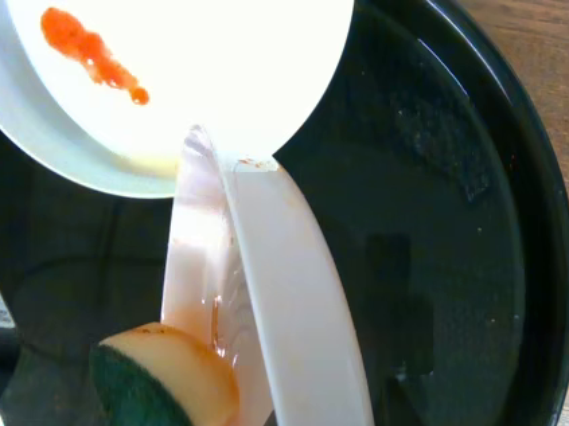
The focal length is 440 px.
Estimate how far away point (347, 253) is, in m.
0.21
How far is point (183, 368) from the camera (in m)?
0.15
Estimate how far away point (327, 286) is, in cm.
7.7
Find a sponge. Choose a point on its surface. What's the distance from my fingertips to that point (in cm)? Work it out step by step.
Where the fingertips would meet: at (342, 400), depth ≈ 9.5 cm
Sponge: at (163, 378), depth ≈ 14.5 cm
Forward = object depth - fingertip depth = 14.5 - 9.5 = 5.0 cm
Right of the fingertips ≈ -6.0 cm
Down from the fingertips ≈ 1.1 cm
Distance = √(forward² + right² + down²) = √(5.0² + (-6.0)² + 1.1²) = 7.9 cm
